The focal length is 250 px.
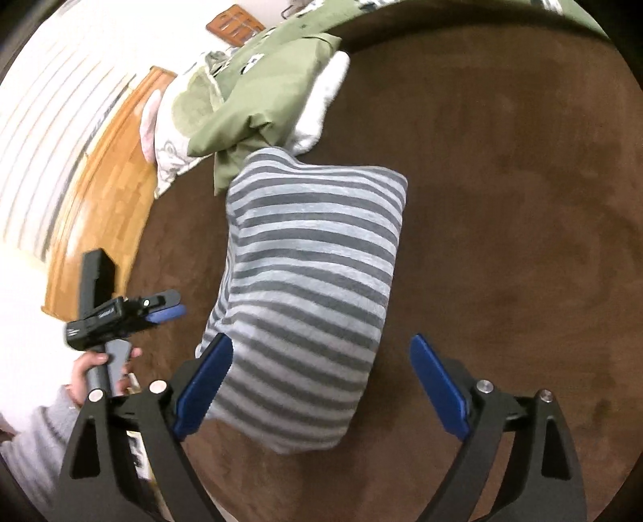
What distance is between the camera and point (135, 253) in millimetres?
947

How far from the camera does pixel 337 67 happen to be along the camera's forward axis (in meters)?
0.362

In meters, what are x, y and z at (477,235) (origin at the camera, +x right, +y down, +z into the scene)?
(0.146, -0.033, 0.205)

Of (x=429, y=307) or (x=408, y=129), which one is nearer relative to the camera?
(x=429, y=307)

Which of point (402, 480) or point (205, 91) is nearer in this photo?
point (402, 480)

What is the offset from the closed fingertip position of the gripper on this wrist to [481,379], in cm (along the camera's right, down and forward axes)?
(13.2, 5.4, 3.7)

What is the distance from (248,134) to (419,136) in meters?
0.236

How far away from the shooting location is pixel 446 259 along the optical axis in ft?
0.713

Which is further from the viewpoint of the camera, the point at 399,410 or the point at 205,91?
the point at 205,91

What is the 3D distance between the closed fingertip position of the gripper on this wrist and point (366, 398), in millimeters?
127

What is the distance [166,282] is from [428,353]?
0.688 m

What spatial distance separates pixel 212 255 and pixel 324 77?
40.1 cm

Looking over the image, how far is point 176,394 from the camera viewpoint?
6.8cm

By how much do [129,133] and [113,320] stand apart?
117.7cm

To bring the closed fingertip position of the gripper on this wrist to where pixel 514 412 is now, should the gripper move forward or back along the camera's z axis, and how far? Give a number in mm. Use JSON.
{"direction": "back", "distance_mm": 75}

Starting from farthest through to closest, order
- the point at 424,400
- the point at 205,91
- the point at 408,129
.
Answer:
1. the point at 205,91
2. the point at 408,129
3. the point at 424,400

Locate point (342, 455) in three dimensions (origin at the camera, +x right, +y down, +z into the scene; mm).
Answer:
(21, 184, 204)

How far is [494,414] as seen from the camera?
55mm

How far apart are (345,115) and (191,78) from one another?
0.561 metres

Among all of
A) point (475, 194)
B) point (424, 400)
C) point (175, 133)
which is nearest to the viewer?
point (424, 400)

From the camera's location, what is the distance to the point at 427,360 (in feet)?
0.308

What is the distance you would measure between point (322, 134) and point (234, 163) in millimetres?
165

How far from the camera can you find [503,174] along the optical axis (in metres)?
0.198

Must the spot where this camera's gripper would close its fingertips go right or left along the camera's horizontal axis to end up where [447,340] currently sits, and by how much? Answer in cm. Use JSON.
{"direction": "right", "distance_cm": 10.8}

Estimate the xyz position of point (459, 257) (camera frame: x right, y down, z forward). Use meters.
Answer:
(0.127, -0.013, 0.210)

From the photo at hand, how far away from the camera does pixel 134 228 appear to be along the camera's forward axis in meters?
0.924

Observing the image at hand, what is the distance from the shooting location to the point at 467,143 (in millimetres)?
230
